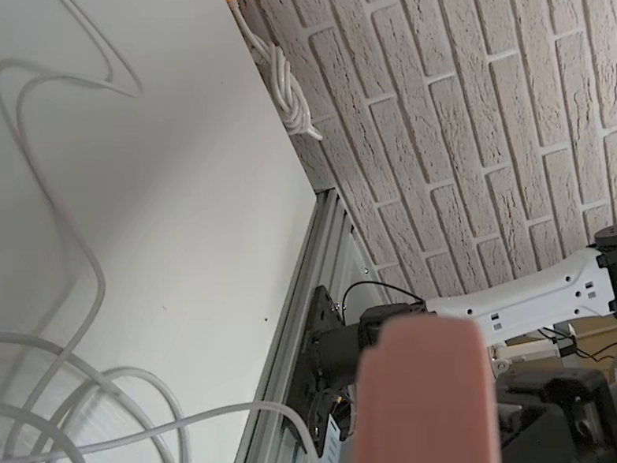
Operator: Is point x=175, y=374 set back farther from the camera than point x=470, y=337?
Robot: Yes
Operator: How far does point x=254, y=339 sit from point x=313, y=356?
Robot: 10 cm
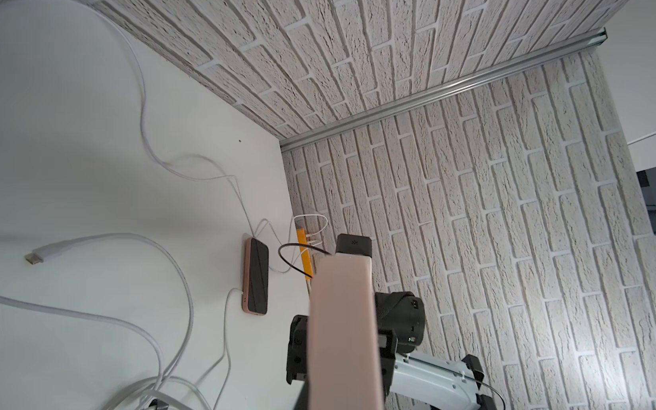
Operator: Is point x=549, y=323 set back farther from the camera than point x=404, y=366?
Robot: Yes
Operator: How far does point x=404, y=366 sit from point x=342, y=136?
Robot: 66 cm
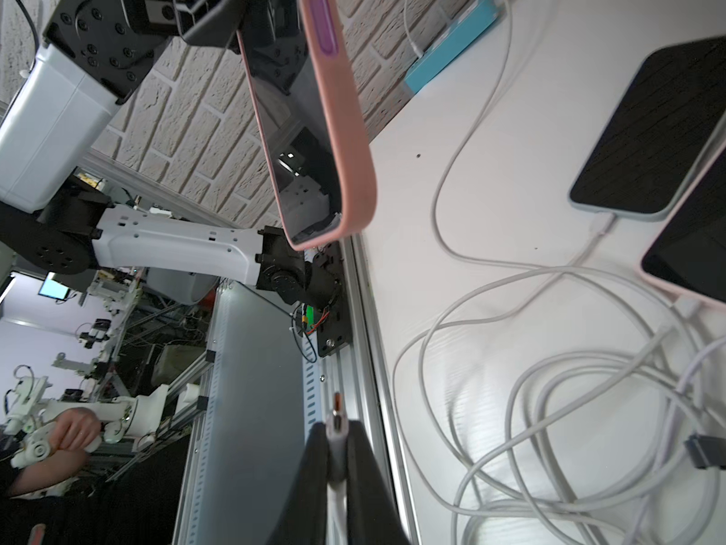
Operator: Is point x=455, y=216 set back farther from the camera than point x=463, y=469?
Robot: Yes
Operator: How far does point x=455, y=216 sit from point x=298, y=364?
Robot: 34 cm
